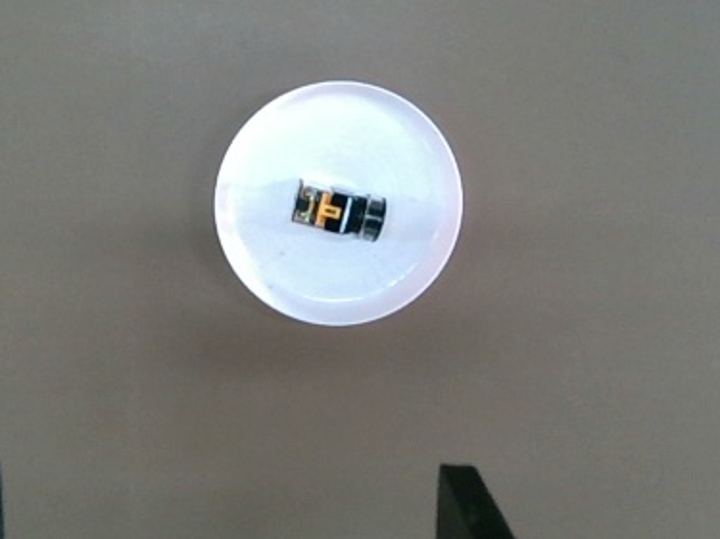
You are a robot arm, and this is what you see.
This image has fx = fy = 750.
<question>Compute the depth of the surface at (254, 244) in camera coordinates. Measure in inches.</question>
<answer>22.6</answer>
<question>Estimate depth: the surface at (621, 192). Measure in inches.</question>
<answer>23.5</answer>
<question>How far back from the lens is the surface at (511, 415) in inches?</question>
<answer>24.9</answer>
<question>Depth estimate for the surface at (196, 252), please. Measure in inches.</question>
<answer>22.5</answer>
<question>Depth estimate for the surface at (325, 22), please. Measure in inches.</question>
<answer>21.3</answer>
